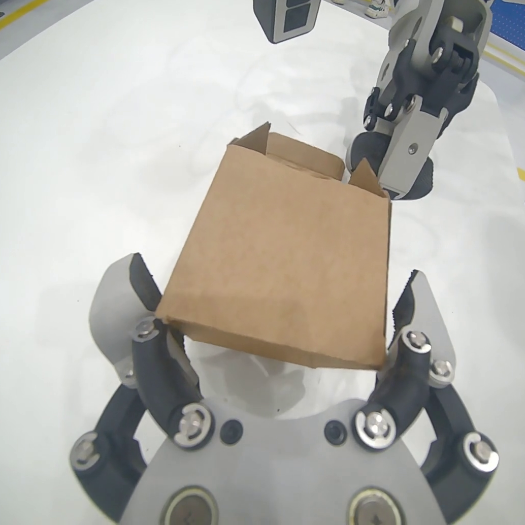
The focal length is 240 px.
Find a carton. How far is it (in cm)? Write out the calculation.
Location: (286, 254)
Opposite edges: (196, 217), (387, 296)
Span in pixels = √((387 - 196)² + (296 - 217)²) = 207 px
True span ≈ 8.3 cm
Depth = focal length · true span / span in pixels = 240 · 8.3 / 207 = 9.6 cm
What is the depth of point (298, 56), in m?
0.296
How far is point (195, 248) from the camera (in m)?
0.088
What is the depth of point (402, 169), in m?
0.139
